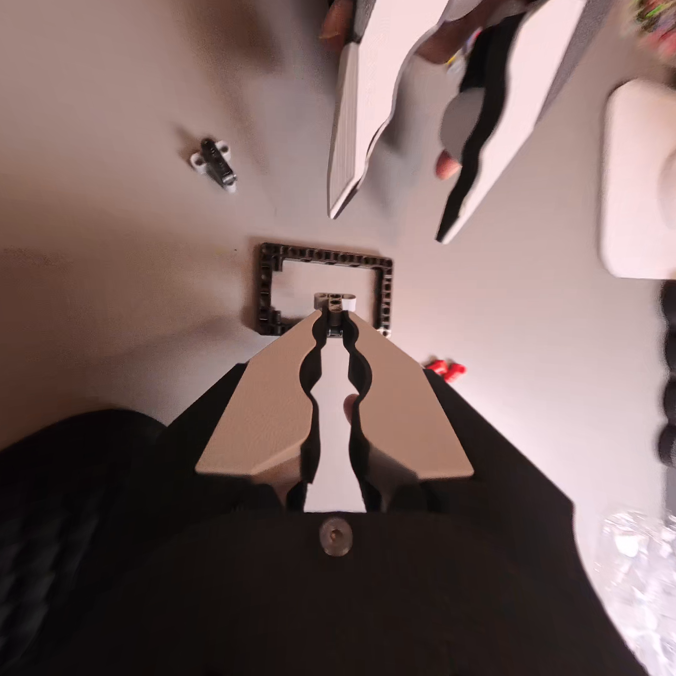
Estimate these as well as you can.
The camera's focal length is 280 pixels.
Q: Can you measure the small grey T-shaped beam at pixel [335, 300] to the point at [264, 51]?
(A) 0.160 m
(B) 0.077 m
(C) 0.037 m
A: A
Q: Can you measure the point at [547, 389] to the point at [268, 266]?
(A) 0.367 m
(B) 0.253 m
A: B
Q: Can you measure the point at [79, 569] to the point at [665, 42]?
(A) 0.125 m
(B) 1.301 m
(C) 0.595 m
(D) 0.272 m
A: C
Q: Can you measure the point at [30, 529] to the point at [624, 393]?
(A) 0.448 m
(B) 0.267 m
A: A
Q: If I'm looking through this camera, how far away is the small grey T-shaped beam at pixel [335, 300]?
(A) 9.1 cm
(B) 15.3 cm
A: B
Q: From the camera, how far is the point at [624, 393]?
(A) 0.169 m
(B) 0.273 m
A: B
